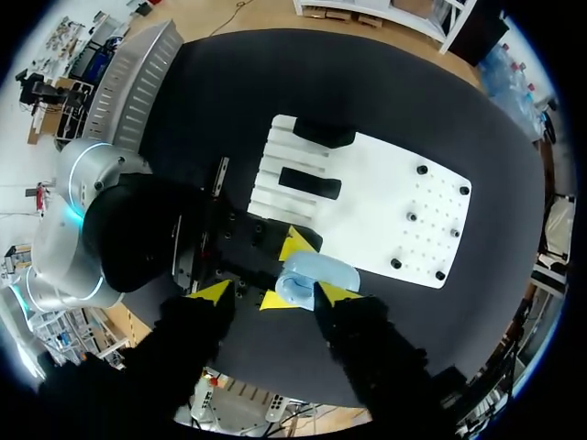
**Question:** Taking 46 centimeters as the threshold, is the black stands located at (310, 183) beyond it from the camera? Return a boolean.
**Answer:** false

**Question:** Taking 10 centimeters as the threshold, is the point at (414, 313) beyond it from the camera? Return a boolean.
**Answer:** true

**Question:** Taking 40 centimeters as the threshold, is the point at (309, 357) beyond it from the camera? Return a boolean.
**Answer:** false

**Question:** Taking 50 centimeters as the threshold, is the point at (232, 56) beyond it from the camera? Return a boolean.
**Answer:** false

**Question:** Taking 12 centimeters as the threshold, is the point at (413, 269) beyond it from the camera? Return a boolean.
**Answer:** true

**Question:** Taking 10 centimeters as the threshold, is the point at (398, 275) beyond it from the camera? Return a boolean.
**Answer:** true

